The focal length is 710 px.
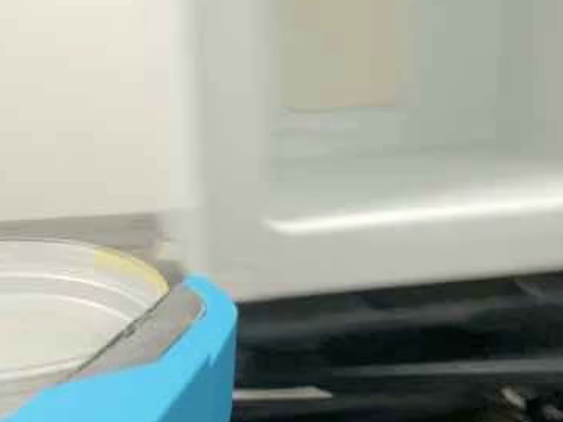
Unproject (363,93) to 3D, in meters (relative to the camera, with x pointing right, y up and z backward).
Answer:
(0.067, 0.097, -0.603)

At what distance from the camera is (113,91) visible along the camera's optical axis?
3.316 feet

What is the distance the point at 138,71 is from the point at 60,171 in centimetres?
19.2

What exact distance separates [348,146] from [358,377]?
272 millimetres

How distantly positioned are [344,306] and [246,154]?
0.097 metres

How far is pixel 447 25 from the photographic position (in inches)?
23.67

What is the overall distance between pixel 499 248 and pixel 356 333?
3.22 inches

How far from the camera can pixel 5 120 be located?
1011mm

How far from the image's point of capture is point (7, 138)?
1.017 metres

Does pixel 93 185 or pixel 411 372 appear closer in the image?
pixel 411 372

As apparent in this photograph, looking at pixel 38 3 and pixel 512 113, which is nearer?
pixel 512 113

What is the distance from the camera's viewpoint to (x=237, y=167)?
34.0 centimetres

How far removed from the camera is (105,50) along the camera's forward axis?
3.263 feet

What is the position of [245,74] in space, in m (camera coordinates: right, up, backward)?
(-0.017, 0.064, -0.332)

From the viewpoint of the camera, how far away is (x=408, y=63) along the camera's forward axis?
603mm

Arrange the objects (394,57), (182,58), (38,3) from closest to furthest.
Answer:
(182,58), (394,57), (38,3)

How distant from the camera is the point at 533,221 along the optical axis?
0.370 meters

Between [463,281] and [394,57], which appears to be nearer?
[463,281]

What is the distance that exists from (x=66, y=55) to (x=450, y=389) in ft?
2.604

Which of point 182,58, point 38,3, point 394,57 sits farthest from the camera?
point 38,3

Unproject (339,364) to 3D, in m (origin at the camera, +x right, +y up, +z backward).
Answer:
(0.031, -0.082, -0.383)

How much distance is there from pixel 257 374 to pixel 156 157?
703 mm

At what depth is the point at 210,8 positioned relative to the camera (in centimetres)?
32.2
